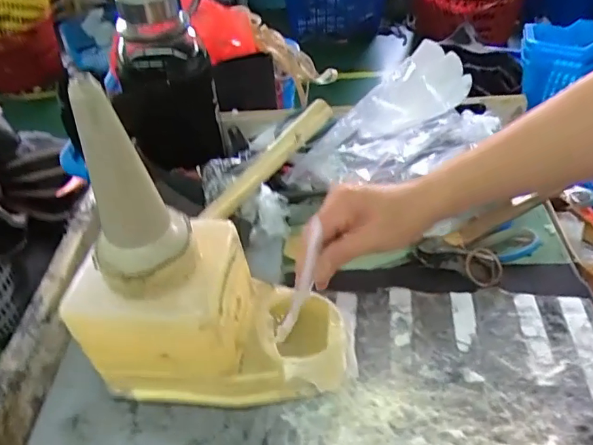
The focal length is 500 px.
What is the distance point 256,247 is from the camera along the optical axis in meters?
0.55

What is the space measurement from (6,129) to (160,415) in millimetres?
1150

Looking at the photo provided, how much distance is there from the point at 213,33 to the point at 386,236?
664mm

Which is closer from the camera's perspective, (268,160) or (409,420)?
(409,420)

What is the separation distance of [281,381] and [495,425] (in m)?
0.17

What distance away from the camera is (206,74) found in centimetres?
56.8

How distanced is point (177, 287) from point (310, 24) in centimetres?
240.5

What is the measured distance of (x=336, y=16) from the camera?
253.4 centimetres

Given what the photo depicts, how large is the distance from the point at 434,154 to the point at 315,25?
217.5 cm

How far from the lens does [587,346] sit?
433 millimetres

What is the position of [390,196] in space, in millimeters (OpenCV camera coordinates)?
(71, -19, 375)

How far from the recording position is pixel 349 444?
0.38 m

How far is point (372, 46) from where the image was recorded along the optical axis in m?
2.54

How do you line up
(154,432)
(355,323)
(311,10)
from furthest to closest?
(311,10) → (355,323) → (154,432)

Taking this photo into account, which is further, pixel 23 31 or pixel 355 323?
pixel 23 31

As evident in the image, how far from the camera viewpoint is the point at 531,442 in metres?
0.38

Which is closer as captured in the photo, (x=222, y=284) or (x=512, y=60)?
(x=222, y=284)

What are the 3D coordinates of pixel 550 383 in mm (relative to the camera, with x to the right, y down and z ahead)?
(209, 133, 411)

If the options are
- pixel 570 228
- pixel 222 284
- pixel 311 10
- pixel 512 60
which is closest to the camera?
pixel 222 284

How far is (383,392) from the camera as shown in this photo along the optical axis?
41.3cm

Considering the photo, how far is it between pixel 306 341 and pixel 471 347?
14.9 cm

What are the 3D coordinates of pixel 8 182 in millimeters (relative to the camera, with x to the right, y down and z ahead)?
(-740, -102, 1278)

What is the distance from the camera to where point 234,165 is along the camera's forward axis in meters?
0.56
